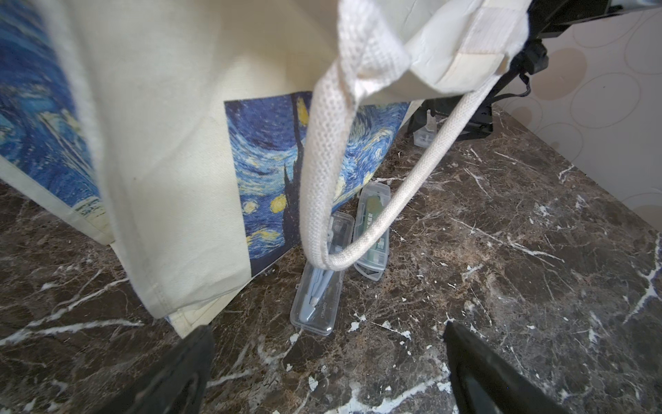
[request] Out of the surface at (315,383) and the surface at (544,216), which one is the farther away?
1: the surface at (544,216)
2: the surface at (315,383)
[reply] 1
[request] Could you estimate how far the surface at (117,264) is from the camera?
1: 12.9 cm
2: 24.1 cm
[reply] 2
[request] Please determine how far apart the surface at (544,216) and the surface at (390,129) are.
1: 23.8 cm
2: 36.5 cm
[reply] 2
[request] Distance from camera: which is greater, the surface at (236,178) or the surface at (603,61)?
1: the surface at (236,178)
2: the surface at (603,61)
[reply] 2
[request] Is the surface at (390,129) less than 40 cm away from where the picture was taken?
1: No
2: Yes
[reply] 2
